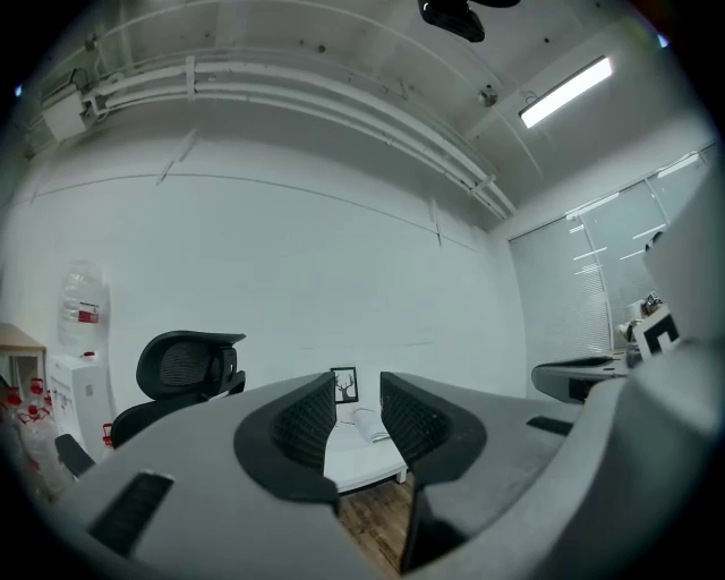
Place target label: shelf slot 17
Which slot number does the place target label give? Slot 17
How far are the spot at <368, 202> and the point at <368, 420> from each other? Measure in mm. Digits only. 1543
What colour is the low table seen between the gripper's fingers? The table is white.
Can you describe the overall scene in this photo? A wide fisheye view shows a room with a large pale wall, pipes running along the top and a lit ceiling lamp. The gripper's two dark-padded fingers fill the lower part of the view, with a low white table beyond them. There is a black office chair and some plastic bottles on the left, and windows with blinds on the right.
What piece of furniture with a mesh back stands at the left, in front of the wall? It is an office chair.
What's the depth of the spot at <247, 296> in this frame? Measure in mm. Digits only. 857
Give me the depth of the point at <368, 420>. Measure in mm. Digits only. 639
